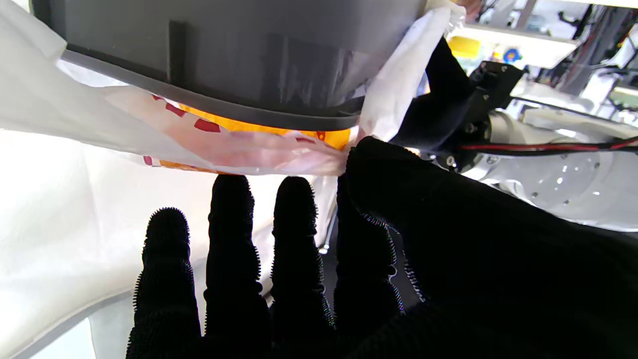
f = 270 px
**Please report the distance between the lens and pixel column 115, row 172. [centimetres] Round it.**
roughly 40 centimetres

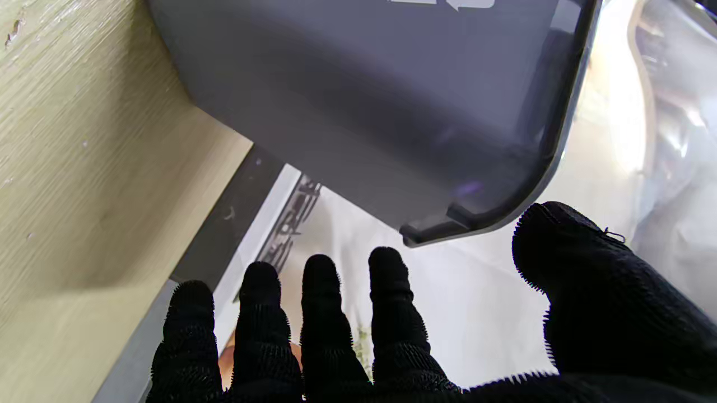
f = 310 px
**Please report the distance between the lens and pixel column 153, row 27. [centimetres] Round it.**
roughly 20 centimetres

